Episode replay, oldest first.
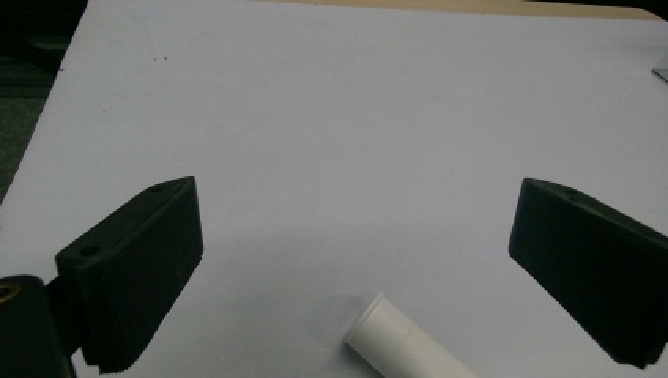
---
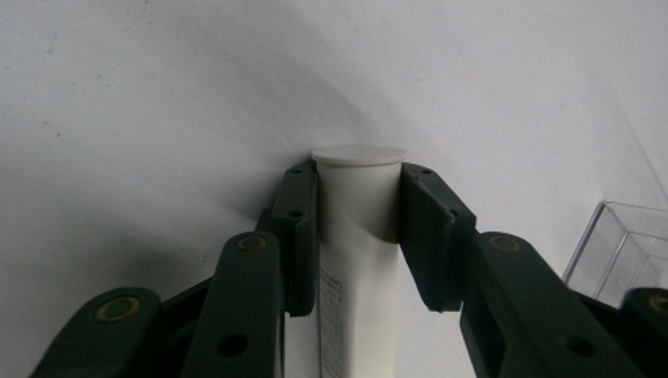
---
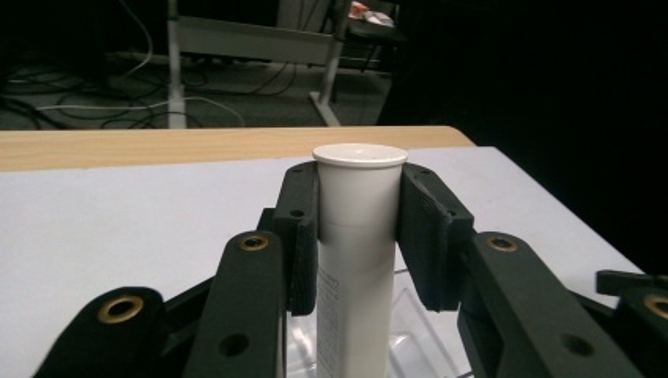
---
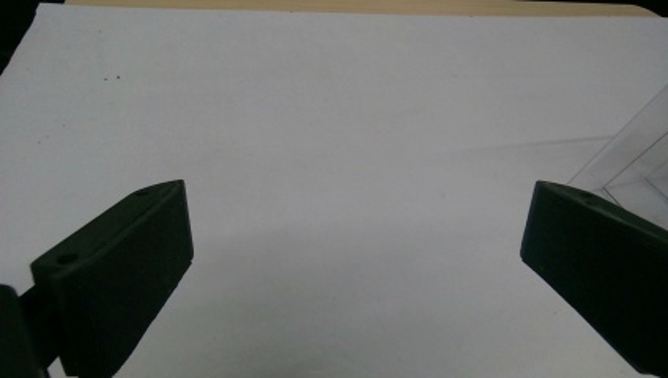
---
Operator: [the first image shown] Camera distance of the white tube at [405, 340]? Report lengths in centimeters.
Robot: Relative to the camera, the white tube at [405, 340] sits at a depth of 13.3 cm.
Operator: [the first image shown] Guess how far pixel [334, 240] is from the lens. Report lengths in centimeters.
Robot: The camera is separated from pixel [334, 240] by 18.3 cm.
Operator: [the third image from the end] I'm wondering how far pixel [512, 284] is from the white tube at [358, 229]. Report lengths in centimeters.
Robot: A straight line from the white tube at [358, 229] to pixel [512, 284] would be 3.8 cm long.
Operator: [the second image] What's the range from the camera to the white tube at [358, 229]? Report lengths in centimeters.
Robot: From the look of it, the white tube at [358, 229] is 8.8 cm from the camera.
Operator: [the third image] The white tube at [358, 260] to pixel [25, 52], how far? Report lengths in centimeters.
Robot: The 3D distance between the white tube at [358, 260] and pixel [25, 52] comes to 208.7 cm.
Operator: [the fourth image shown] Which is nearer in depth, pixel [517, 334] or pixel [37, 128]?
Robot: Of pixel [517, 334] and pixel [37, 128], the shallower in depth is pixel [517, 334].
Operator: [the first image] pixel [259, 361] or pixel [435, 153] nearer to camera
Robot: Out of pixel [259, 361] and pixel [435, 153], closest to the camera is pixel [259, 361].
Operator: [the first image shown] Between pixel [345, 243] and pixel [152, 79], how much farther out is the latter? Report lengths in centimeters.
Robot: Relative to pixel [345, 243], pixel [152, 79] is further back by 5.7 cm.
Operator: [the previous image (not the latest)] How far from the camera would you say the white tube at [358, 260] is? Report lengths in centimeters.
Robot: From the look of it, the white tube at [358, 260] is 10.0 cm from the camera.
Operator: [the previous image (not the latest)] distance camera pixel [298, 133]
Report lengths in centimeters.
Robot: Along the camera's viewing axis, pixel [298, 133] is 51.7 cm out.
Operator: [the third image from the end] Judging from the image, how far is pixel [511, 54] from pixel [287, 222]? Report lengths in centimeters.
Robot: Pixel [287, 222] lies at a distance from pixel [511, 54] of about 12.9 cm.
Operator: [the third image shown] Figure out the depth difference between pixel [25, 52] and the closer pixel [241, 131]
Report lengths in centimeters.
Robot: Pixel [25, 52] is more remote from the camera than pixel [241, 131] by 103.9 cm.
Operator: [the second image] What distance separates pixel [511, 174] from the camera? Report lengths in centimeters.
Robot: Pixel [511, 174] appears at a camera distance of 15.7 cm.
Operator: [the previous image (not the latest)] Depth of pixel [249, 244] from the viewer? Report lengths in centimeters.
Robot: From the lens, pixel [249, 244] is about 7.3 cm away.
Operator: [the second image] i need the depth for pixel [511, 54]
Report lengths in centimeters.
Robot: The estimated depth of pixel [511, 54] from the camera is 14.4 cm.
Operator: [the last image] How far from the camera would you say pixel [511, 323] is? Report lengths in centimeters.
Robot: The camera is separated from pixel [511, 323] by 15.9 cm.
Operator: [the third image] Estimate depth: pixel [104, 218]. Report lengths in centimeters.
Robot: Pixel [104, 218] sits 30.0 cm from the camera.
